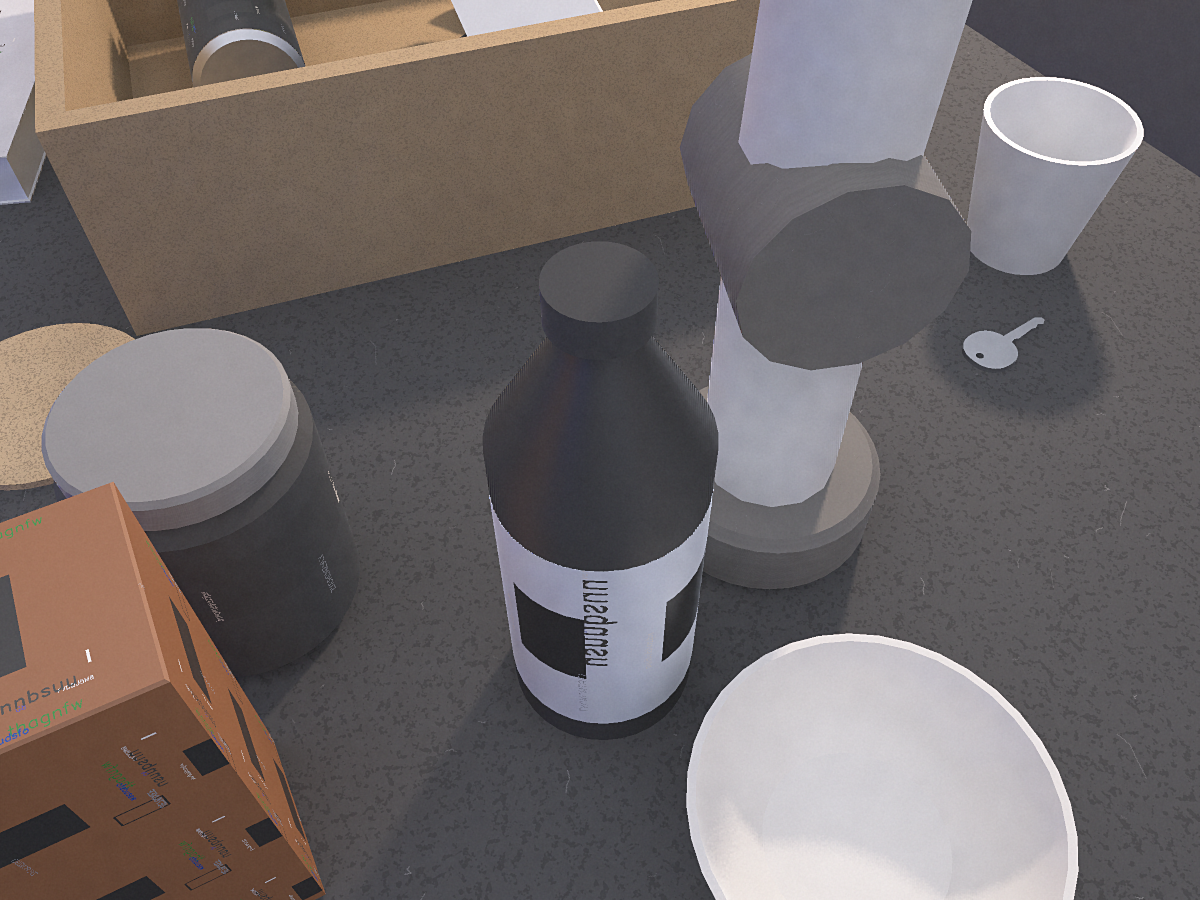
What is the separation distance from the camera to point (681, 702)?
15.69 inches

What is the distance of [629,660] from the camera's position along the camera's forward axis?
34.2 centimetres

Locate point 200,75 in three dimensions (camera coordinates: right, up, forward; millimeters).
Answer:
(-230, 216, 592)

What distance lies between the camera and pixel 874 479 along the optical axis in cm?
42.4

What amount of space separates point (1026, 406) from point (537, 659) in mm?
280

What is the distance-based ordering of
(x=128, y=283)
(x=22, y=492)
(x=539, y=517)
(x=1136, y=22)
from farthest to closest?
(x=1136, y=22) > (x=128, y=283) > (x=22, y=492) > (x=539, y=517)

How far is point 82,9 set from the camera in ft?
1.839

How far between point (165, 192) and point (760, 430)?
0.298 m

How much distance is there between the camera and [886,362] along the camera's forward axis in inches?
20.15

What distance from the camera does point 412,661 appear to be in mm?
410

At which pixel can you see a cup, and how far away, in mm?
(1040, 190), 502 mm

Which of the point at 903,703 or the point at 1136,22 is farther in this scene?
the point at 1136,22

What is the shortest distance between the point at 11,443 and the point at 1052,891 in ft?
1.525

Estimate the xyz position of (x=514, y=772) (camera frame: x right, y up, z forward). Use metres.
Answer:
(-0.032, -0.120, 0.381)

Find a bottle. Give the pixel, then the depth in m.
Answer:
(601, 500), 0.278 m

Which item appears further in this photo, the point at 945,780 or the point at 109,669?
the point at 945,780

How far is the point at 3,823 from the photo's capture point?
23.6 centimetres

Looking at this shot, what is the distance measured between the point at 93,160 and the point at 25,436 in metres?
0.132

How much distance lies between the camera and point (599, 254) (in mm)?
263
